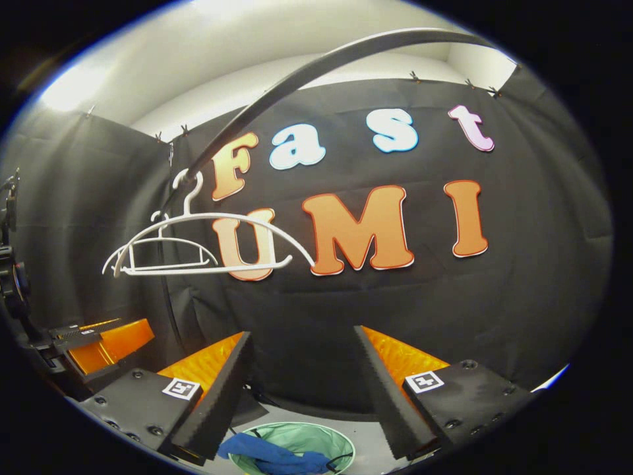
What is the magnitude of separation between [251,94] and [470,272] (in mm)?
2054

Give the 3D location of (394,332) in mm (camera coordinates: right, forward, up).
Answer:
(310, 708, -411)

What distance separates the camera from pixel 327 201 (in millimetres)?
781

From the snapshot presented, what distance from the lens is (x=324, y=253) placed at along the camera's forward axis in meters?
0.78

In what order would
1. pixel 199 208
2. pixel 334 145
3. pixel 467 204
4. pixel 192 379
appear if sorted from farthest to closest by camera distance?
pixel 199 208
pixel 334 145
pixel 467 204
pixel 192 379

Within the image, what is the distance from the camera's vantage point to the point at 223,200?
906mm

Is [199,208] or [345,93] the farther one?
[199,208]

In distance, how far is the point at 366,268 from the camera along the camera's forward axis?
74.7 centimetres

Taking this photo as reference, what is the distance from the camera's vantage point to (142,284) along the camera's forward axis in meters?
0.73

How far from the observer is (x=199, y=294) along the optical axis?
0.99m

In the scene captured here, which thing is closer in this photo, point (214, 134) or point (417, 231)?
point (417, 231)

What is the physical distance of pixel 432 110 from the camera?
0.68 m

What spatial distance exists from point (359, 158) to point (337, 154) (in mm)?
85

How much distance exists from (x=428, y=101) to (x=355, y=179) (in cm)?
61.2

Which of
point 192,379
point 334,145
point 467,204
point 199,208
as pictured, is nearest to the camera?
point 192,379

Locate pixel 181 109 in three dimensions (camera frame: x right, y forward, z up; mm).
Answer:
(-1442, 1596, 1644)

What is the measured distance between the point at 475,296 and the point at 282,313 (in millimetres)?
806

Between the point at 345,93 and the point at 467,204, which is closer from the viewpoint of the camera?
the point at 467,204

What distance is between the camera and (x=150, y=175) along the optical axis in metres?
0.87

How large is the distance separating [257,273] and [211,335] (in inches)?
21.87

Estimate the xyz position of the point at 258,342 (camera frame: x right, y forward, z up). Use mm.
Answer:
(-272, 885, -578)

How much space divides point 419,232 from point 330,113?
2.228 feet

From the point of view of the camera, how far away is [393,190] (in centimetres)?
71.6
